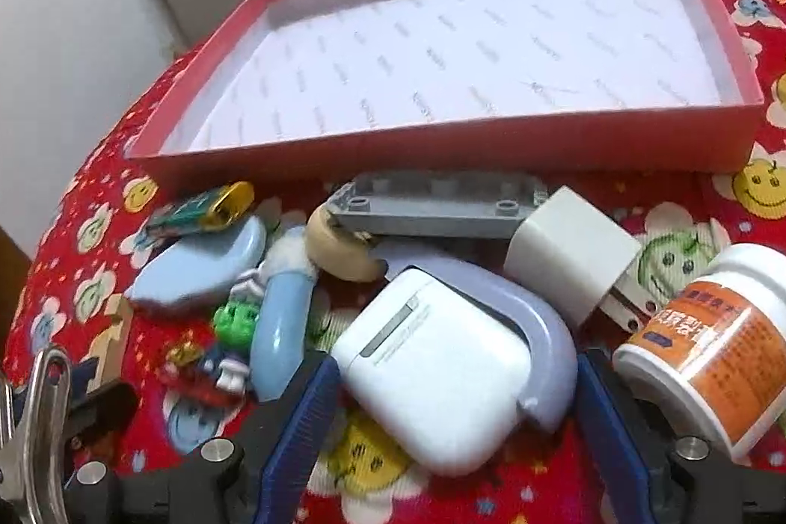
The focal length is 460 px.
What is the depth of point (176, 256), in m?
0.174
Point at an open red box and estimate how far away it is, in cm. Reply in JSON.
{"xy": [457, 146], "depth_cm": 14.9}
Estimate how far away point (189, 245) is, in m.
0.174
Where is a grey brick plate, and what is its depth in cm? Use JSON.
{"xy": [442, 205], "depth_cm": 13.7}
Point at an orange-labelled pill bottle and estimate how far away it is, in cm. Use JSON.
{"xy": [726, 344], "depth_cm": 8.1}
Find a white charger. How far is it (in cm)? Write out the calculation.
Position in the image: (569, 254)
Edges: (555, 309), (621, 228)
Span in pixels = √((621 − 555)² + (309 − 228)²) = 104 px
Real span ≈ 2.8 cm
Distance from the camera = focal length × real span ÷ span in pixels = 460 × 2.8 ÷ 104 = 12.4 cm
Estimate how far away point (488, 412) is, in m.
0.105
